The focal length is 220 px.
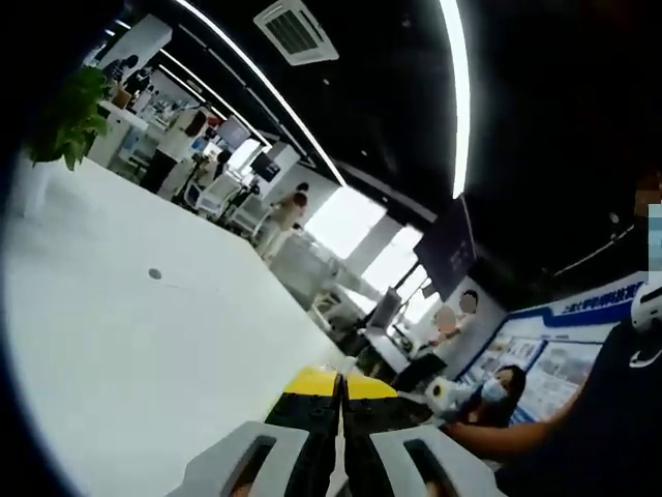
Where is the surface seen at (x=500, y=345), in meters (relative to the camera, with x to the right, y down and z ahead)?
(2.651, 1.251, 2.832)

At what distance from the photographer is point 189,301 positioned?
433mm

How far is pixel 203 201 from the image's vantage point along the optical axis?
2.141 meters

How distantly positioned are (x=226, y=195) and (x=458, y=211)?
2643 millimetres

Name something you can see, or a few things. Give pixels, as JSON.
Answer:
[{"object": "plant", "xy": [67, 119]}, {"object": "tabletop", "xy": [124, 342]}]

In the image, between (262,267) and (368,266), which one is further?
(368,266)

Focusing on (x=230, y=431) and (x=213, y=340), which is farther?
(x=213, y=340)

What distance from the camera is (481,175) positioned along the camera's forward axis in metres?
2.170

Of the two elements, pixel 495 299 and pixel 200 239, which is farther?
pixel 495 299

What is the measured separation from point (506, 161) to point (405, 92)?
138.8 cm

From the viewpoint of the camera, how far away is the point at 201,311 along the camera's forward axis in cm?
44.5

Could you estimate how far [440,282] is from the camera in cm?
106.3

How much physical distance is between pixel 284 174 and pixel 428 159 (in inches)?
199.84

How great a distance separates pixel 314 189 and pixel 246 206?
3586mm

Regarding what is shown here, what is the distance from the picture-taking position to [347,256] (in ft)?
17.415

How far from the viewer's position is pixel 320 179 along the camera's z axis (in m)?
6.135

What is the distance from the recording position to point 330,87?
2469mm

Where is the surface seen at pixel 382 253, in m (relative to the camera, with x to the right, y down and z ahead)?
(0.930, -0.412, 5.079)
